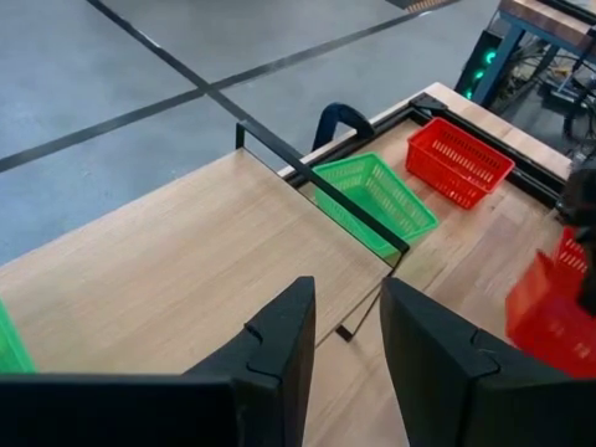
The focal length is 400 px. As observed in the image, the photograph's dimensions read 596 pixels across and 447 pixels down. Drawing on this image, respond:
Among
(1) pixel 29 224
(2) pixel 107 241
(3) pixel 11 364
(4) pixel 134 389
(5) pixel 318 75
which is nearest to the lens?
(4) pixel 134 389

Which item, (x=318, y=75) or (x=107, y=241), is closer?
(x=107, y=241)

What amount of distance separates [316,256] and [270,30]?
2.805 m

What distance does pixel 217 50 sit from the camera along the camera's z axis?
98.08 inches

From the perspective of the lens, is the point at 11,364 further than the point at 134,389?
Yes

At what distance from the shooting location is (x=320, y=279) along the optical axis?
326mm

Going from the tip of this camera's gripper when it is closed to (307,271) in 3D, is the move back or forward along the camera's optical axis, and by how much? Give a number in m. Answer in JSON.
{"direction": "forward", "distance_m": 0.221}

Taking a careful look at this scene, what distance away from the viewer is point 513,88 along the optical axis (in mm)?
2238

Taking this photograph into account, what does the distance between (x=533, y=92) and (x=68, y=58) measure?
8.940ft

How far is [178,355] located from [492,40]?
2400 millimetres

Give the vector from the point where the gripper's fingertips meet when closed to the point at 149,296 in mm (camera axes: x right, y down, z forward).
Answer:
(-122, 32, 185)

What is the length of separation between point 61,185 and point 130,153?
1.021ft

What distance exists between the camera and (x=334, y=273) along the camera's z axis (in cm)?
33.2

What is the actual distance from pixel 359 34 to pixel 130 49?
1626 millimetres

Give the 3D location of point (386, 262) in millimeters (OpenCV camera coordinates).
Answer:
(78, 34, 346)

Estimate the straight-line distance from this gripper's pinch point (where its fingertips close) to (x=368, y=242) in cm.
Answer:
26.0

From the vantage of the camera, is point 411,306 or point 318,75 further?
point 318,75

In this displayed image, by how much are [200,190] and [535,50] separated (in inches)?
92.25

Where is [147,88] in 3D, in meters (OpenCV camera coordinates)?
(-0.778, -0.698, 2.122)

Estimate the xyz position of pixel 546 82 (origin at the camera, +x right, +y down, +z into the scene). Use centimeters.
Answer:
(155.7, -88.1, 242.3)

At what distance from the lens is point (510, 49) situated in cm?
167.6

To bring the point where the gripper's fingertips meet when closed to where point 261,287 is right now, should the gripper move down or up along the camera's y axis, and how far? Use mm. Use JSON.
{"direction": "down", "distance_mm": 30}

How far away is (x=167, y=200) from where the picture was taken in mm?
357

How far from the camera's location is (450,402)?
0.212 ft

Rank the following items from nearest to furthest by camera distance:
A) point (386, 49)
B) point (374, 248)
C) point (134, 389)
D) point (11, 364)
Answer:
point (134, 389) → point (11, 364) → point (374, 248) → point (386, 49)

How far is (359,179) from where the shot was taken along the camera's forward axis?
1.985 ft

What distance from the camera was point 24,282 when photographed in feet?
0.939
